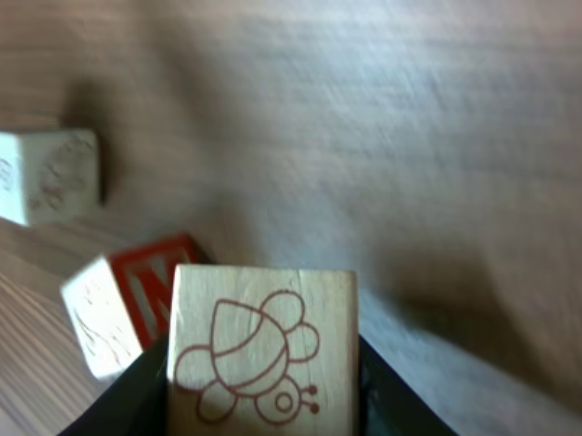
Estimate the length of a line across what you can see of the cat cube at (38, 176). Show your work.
Physical size ≈ 3.0 cm
Edges: (38, 132), (40, 223)
Size in the image = √((40 − 38)² + (223 − 132)²) = 91 px
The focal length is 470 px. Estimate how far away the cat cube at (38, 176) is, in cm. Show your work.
Distance = focal length × physical size / size in the image = 470 × 3.0 / 91 = 15.5 cm
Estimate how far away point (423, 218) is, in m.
0.10
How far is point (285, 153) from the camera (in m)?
0.12
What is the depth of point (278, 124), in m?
0.12
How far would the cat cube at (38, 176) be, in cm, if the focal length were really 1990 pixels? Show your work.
Distance = focal length × physical size / size in the image = 1990 × 3.0 / 91 = 65.6 cm
